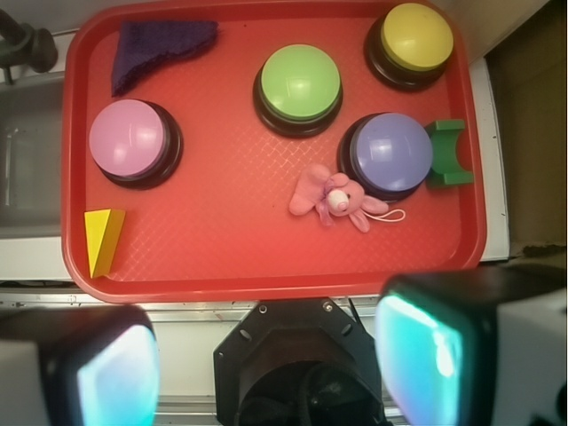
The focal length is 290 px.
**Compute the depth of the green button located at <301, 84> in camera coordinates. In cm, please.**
The depth of the green button located at <301, 84> is 25.9 cm.

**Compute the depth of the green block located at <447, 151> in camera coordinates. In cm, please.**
The depth of the green block located at <447, 151> is 27.0 cm.

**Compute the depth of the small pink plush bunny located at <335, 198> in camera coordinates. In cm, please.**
The depth of the small pink plush bunny located at <335, 198> is 25.4 cm.

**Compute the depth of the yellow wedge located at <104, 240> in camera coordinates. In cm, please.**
The depth of the yellow wedge located at <104, 240> is 26.1 cm.

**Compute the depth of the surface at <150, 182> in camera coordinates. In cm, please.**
The depth of the surface at <150, 182> is 27.7 cm.

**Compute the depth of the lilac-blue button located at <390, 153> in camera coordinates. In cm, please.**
The depth of the lilac-blue button located at <390, 153> is 25.5 cm.

